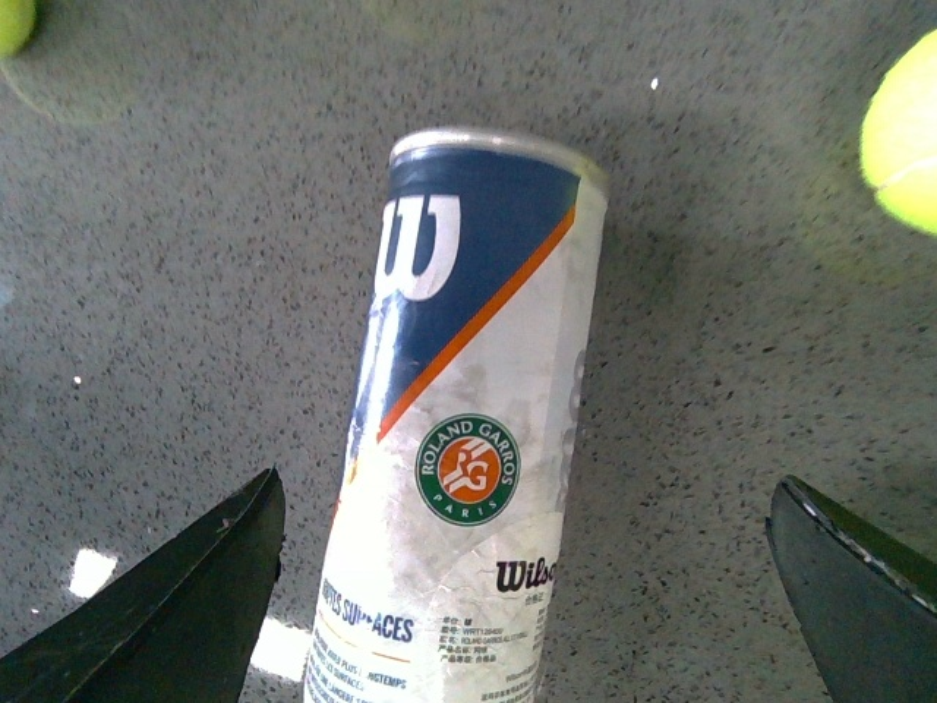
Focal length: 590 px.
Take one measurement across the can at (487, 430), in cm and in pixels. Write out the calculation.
Real span ≈ 6.6 cm
Edge pixels: (354, 408), (572, 444)
Span in pixels = √((572 - 354)² + (444 - 408)²) = 221 px
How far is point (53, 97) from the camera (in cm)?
29.9
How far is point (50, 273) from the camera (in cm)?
28.9
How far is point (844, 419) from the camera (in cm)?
20.0
